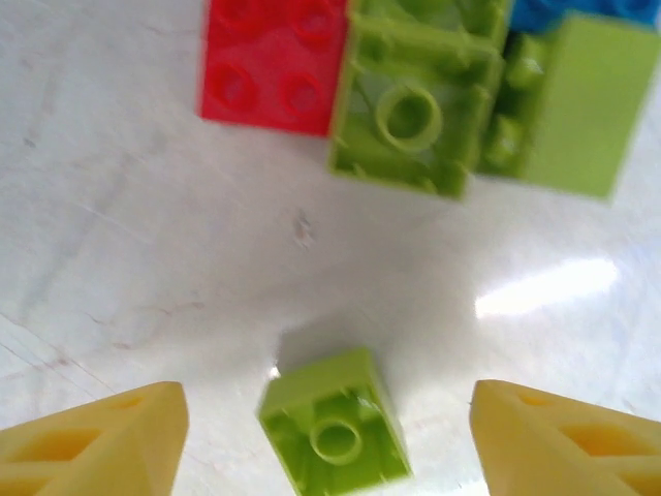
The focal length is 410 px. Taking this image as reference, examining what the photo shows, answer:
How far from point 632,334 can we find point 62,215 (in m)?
0.172

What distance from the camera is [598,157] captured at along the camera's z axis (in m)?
0.079

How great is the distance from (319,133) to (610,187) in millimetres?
61

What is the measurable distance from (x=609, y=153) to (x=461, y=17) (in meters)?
0.041

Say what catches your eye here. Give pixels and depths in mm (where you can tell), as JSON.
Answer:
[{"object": "counter", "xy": [135, 259], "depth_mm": 121}, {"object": "blue brick", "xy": [562, 12]}]

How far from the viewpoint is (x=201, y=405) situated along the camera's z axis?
0.428ft

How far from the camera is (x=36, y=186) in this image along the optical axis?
0.385ft

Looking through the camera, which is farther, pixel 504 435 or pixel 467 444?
pixel 467 444

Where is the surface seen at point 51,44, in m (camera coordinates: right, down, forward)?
(-0.074, -0.055, 0.108)

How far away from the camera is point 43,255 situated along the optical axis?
12.2 centimetres

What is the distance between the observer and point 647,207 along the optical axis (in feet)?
0.362

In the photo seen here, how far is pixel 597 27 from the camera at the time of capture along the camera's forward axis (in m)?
0.075

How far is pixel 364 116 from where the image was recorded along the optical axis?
9.0cm

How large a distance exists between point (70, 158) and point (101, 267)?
0.107 feet

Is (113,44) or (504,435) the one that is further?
(113,44)

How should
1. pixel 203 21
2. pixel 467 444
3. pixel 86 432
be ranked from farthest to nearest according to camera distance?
pixel 467 444 > pixel 203 21 > pixel 86 432

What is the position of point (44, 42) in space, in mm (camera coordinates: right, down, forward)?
(-76, -56, 108)

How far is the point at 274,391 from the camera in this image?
115 mm
